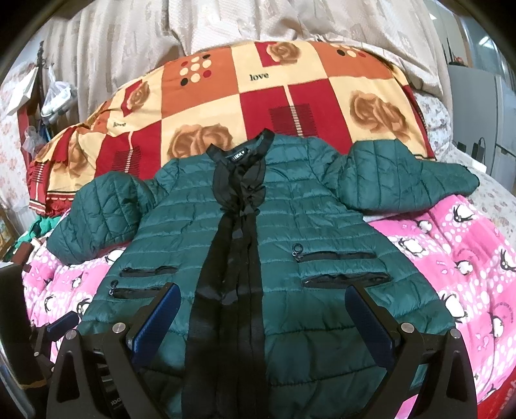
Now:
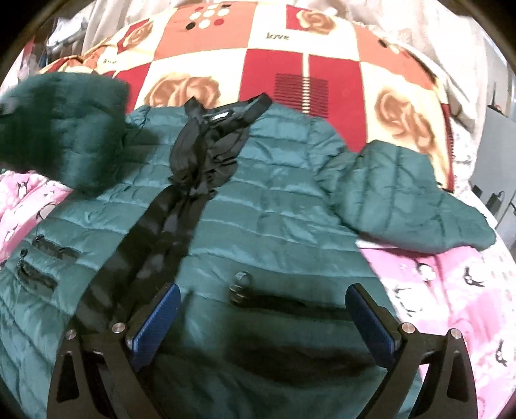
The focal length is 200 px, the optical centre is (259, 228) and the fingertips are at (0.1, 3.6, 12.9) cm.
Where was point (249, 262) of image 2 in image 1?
[298, 240]
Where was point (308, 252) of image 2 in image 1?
[331, 231]
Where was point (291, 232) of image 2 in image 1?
[316, 223]
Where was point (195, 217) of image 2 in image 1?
[252, 226]
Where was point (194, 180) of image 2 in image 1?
[240, 206]
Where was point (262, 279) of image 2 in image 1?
[308, 247]
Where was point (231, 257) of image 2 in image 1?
[287, 240]
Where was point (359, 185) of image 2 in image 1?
[352, 179]
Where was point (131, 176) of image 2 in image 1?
[189, 214]
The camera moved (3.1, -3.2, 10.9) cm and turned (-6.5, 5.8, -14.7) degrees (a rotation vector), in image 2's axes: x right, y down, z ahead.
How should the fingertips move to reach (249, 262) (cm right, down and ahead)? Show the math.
In image 1: (298, 240)
Lens distortion: small
Corrected for the turn = (298, 240) rotated by (6.5, -5.8, 14.7) degrees = (276, 224)
Shift in y = 224 − 262 = -38 px
Pixels from centre = 224 − 228 = -4 px
Depth = (focal length × move down − pixels from centre × move ahead) / shift = (200 × (-3.2) − (-4) × 10.9) / (-38) = (-640 − (-43.6)) / (-38) = -596.4 / (-38) = 15.7 cm
Right of the camera = (x − centre x) × depth / focal length = (249 − 259) × 15.7 / 200 = -0.8 cm
Down from the camera = (y − centre y) × depth / focal length = (262 − 228) × 15.7 / 200 = 2.7 cm
Offset = (right, down, depth) − fingertips = (-0.8, 2.7, 15.7) − (0.1, 3.6, 12.9) = (-0.9, -0.9, 2.8) cm
Between the fingers? no
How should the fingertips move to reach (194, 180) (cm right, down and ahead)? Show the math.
In image 1: (240, 206)
Lens distortion: too large to triangulate
Depth ≈ 25.6 cm
Right of the camera ≈ -8.9 cm
Down from the camera ≈ -6.5 cm
Offset = (right, down, depth) − fingertips = (-8.9, -6.5, 25.6) − (0.1, 3.6, 12.9) = (-9.0, -10.1, 12.7) cm
Between the fingers? no
